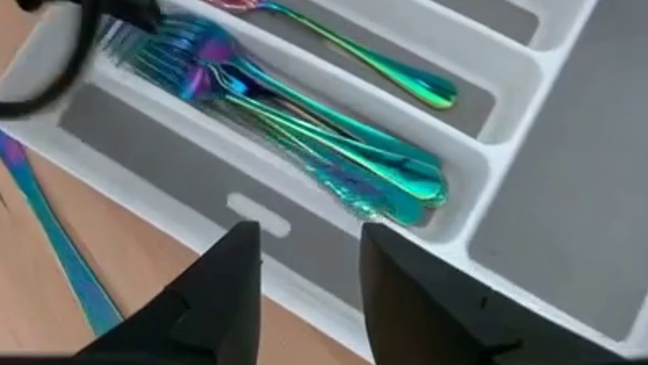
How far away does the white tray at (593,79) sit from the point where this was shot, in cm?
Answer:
About 34 cm from the camera.
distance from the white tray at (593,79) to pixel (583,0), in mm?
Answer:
About 59 mm.
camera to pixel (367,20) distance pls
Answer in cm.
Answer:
33 cm.
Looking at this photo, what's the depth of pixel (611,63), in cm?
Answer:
Depth: 34 cm.
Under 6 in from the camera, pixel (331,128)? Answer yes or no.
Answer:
no
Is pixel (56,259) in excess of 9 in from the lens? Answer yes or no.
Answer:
yes
